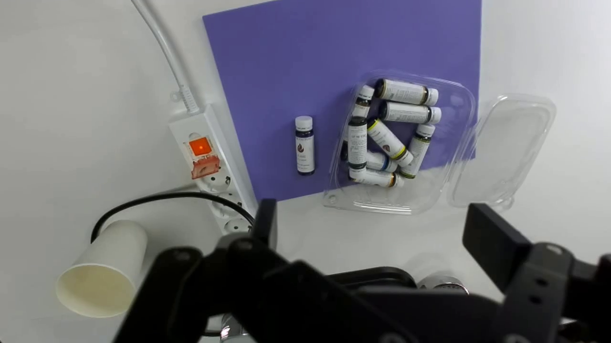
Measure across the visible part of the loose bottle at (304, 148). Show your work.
True span: about 7.8 cm
Edges: (303, 115), (306, 173)
Apparent span = sqrt((306 - 303)^2 + (173 - 115)^2) = 58 px
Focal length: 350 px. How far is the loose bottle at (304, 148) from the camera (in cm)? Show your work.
Distance = focal length * true span / apparent span = 350 * 7.8 / 58 = 47.1 cm
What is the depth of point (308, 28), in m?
0.41
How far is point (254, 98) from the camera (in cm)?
43.8
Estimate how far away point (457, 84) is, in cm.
45.9
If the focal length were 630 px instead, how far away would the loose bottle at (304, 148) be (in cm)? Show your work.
Distance = focal length * true span / apparent span = 630 * 7.8 / 58 = 84.7 cm
